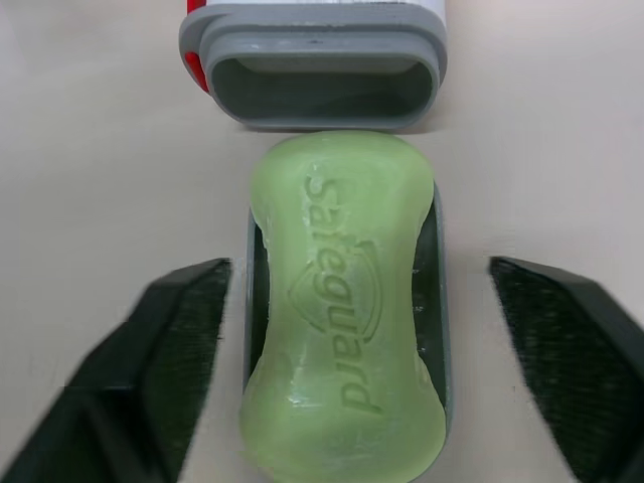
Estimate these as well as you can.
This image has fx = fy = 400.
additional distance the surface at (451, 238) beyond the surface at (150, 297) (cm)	3.5
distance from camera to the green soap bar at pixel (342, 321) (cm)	8.3
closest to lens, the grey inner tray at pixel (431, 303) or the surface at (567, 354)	surface at (567, 354)
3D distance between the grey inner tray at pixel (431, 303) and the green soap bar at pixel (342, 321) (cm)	3.2
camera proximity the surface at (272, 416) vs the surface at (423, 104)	surface at (272, 416)
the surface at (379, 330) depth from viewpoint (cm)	8.3
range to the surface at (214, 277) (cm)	9.7
